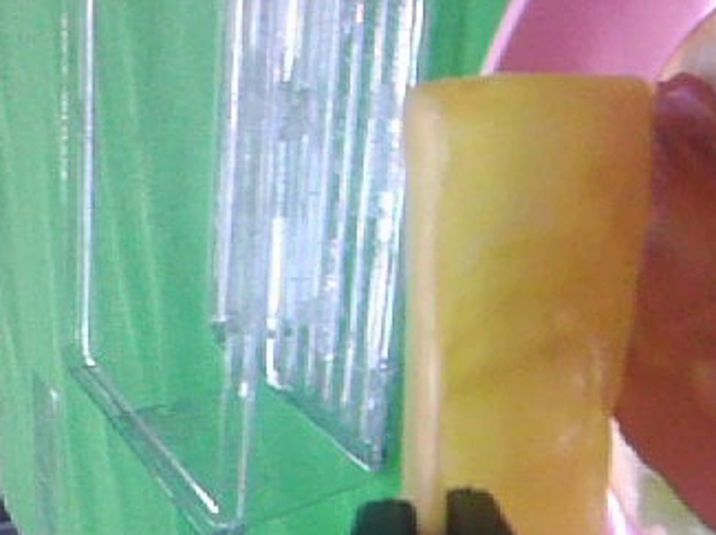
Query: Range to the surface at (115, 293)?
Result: 0.475 meters.
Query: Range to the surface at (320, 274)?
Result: 0.315 meters.
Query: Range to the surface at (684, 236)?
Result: 0.154 meters.
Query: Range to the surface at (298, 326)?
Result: 0.328 meters.
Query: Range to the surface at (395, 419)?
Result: 0.286 meters.
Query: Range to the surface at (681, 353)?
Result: 0.153 meters.
